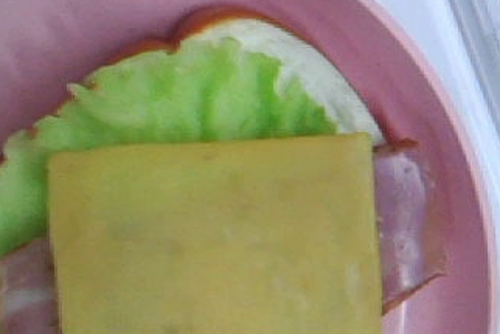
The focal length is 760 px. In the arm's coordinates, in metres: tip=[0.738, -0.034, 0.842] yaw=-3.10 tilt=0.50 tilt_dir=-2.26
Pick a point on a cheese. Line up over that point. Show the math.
Cheese: pixel (219, 263)
Spot straight below the gripper: (127, 236)
Offset right in the image ≈ 0.023 m
Offset up in the image ≈ -0.008 m
Image right, in the arm's axes = (cos(yaw), sin(yaw)) = (cos(-3.10), sin(-3.10)) = (-0.999, -0.042)
Image up, in the arm's axes = (-sin(yaw), cos(yaw)) = (0.042, -0.999)
Move = offset right * image right + offset up * image up = 0.023 * (-0.999, -0.042) + (-0.008) * (0.042, -0.999) = (-0.023, 0.007) m
New position = tip + move = (0.738, -0.034) + (-0.023, 0.007) = (0.715, -0.027) m
Length of the move = sqrt((-0.023)^2 + 0.007^2) = 0.024 m
Lined up to begin with (within 0.02 m)? 0.024 >= 0.02, so no
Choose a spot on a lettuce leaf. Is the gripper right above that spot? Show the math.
Lettuce leaf: pixel (197, 92)
Spot straight below the gripper: (127, 236)
Offset right in the image ≈ 0.021 m
Offset up in the image ≈ 0.034 m
Image right, in the arm's axes = (cos(yaw), sin(yaw)) = (cos(-3.10), sin(-3.10)) = (-0.999, -0.042)
Image up, in the arm's axes = (-sin(yaw), cos(yaw)) = (0.042, -0.999)
Move = offset right * image right + offset up * image up = 0.021 * (-0.999, -0.042) + 0.034 * (0.042, -0.999) = (-0.020, -0.035) m
New position = tip + move = (0.738, -0.034) + (-0.020, -0.035) = (0.718, -0.069) m
Length of the move = sqrt((-0.020)^2 + (-0.035)^2) = 0.040 m
Lined up (within 0.02 m)? 0.040 >= 0.02, so no
